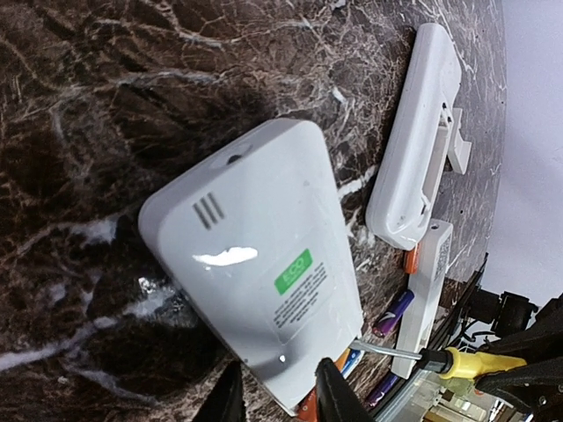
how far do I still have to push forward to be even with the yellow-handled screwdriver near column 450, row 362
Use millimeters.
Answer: 25 millimeters
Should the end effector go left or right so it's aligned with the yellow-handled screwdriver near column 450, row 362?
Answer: right
